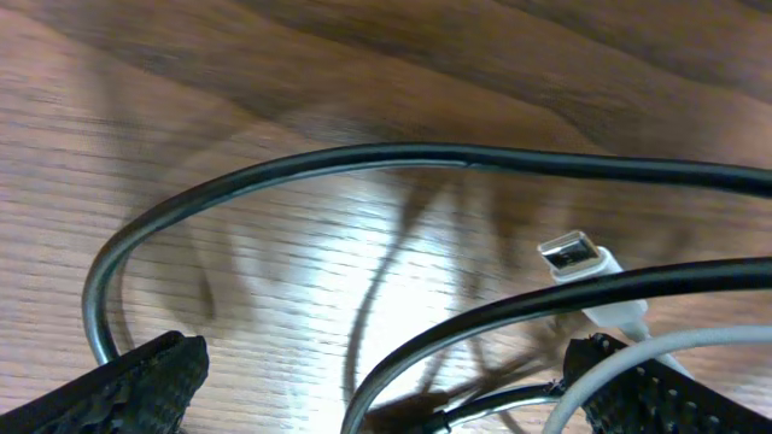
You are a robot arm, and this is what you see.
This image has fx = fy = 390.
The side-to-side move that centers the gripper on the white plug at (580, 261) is 4 centimetres to the right.
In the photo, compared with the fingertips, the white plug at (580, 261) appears higher.
